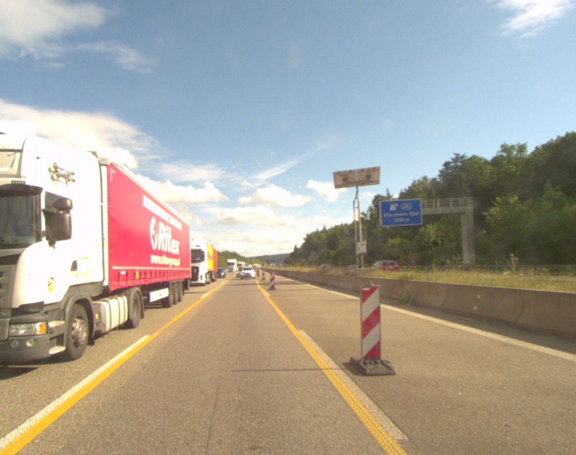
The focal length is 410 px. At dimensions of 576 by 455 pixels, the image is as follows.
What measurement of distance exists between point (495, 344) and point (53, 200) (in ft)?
27.7

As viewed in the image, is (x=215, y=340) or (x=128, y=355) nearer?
(x=128, y=355)

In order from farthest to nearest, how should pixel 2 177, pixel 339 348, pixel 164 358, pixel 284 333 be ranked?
pixel 284 333, pixel 339 348, pixel 164 358, pixel 2 177

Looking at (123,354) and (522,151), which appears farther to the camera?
(522,151)

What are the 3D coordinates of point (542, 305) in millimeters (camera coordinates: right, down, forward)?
(5263, 1716, 9305)

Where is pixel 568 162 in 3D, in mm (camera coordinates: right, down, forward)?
(47531, -10657, 79920)

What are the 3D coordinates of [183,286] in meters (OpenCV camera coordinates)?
(-5.09, 2.83, 18.74)

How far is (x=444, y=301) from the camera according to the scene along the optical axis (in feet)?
43.9

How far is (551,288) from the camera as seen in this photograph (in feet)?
33.7

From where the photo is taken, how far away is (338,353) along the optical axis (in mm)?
7515

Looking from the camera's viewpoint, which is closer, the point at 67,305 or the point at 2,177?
the point at 2,177

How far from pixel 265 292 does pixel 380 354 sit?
18.9 meters

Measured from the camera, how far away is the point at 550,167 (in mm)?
84822

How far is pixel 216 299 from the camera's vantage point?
2011 centimetres

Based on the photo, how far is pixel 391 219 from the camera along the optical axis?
164 ft

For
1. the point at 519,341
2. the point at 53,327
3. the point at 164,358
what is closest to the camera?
the point at 53,327

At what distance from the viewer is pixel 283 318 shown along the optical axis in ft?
41.5

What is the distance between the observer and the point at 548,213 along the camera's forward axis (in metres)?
42.7

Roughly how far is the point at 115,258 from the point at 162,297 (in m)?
5.40

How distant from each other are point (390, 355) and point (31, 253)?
619 cm

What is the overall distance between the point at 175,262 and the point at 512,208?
41.3m

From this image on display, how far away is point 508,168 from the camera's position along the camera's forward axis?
87.7 meters

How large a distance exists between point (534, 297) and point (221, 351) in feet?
22.7
